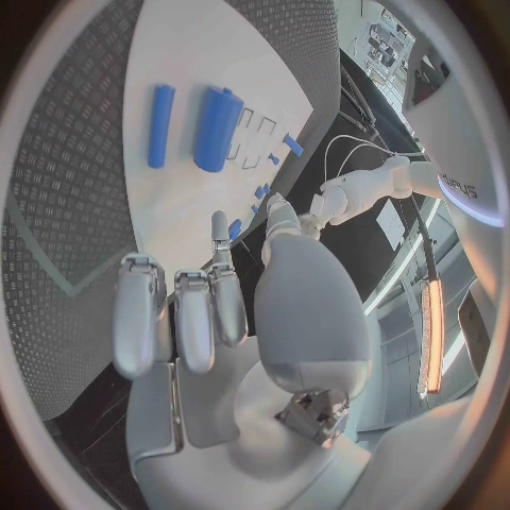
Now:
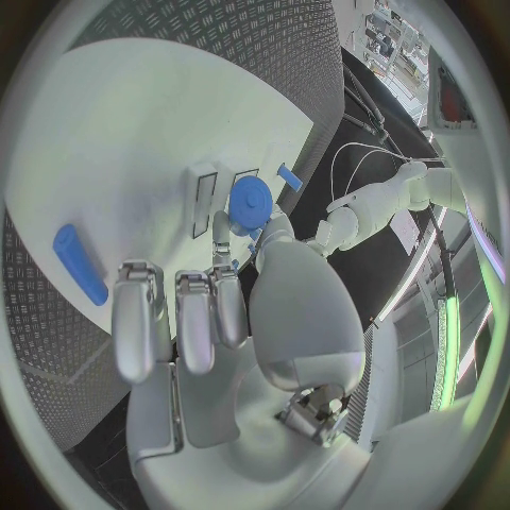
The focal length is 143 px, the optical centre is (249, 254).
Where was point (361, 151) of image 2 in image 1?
[353, 143]
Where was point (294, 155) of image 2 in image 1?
[297, 131]
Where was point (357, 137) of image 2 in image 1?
[350, 132]
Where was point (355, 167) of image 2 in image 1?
[346, 156]
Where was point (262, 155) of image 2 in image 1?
[276, 120]
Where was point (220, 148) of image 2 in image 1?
[255, 101]
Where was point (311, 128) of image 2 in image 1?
[311, 112]
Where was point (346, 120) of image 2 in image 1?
[341, 117]
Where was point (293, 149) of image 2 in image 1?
[296, 125]
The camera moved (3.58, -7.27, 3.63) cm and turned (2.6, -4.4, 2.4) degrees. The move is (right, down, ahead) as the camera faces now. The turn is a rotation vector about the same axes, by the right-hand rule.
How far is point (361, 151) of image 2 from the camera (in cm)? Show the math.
Match in image 1: (353, 143)
Lens distortion: too large to triangulate
Depth by eye ≈ 49.9 cm
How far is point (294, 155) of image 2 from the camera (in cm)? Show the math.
Match in image 1: (297, 131)
Lens distortion: too large to triangulate
Depth by eye ≈ 25.9 cm
